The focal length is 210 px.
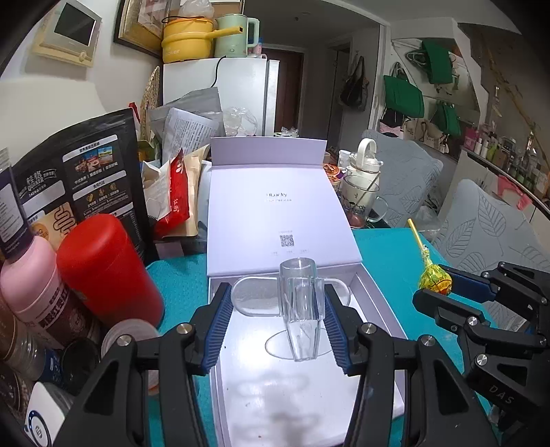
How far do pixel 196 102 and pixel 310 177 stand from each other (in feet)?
1.07

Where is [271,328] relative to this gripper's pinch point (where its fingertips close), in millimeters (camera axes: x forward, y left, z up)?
(131, 3, -94)

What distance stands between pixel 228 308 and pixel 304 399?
177 mm

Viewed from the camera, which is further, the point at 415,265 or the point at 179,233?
the point at 415,265

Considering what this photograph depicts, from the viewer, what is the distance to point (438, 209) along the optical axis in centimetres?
144.5

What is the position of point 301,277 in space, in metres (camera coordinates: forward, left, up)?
(0.113, -0.015, -0.025)

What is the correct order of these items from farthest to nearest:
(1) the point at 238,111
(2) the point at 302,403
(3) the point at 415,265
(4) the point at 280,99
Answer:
(4) the point at 280,99 → (1) the point at 238,111 → (3) the point at 415,265 → (2) the point at 302,403

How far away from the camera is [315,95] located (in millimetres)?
2851

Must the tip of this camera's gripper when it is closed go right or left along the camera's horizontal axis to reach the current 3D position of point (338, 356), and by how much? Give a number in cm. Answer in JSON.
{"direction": "right", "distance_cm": 2.8}

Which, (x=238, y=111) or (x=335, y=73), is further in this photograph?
(x=335, y=73)

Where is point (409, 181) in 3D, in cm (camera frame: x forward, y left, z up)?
(64.2, -49.6, 18.5)

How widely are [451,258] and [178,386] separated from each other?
64.5 centimetres

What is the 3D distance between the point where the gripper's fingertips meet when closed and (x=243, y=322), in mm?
166

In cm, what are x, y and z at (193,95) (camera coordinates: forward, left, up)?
(39.8, 19.1, 32.5)

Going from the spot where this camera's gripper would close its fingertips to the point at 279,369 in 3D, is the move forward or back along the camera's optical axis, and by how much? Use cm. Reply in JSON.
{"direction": "forward", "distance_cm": 8.5}

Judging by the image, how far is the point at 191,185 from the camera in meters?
0.33

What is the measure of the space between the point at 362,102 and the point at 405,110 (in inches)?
19.33

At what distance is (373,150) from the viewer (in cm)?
50.9

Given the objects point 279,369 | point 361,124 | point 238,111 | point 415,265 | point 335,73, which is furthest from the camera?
point 335,73

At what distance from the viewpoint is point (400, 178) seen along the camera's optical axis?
679mm

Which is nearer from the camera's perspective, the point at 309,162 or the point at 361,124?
the point at 309,162

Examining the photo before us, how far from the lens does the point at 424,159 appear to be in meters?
0.60

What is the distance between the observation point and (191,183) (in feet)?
1.09

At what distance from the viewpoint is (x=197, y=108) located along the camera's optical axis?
0.42 metres

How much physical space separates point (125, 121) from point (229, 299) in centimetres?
28.2

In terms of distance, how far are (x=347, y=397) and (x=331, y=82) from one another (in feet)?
10.97

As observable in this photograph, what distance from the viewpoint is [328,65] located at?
234.6cm
